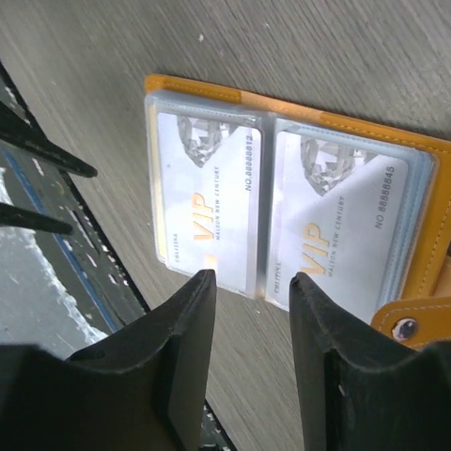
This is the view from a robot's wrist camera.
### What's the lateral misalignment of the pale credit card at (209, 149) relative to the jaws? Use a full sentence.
With respect to the gripper tips, the lateral displacement of the pale credit card at (209, 149) is 1.9 centimeters left.

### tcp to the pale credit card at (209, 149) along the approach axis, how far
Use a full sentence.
The along-axis distance from the fingertips to the pale credit card at (209, 149) works out to 6.1 centimeters.

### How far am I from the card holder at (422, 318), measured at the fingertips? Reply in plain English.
Straight-line range from the fingertips to the card holder at (422, 318): 6.1 centimeters.

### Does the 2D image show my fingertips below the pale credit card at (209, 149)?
Yes.

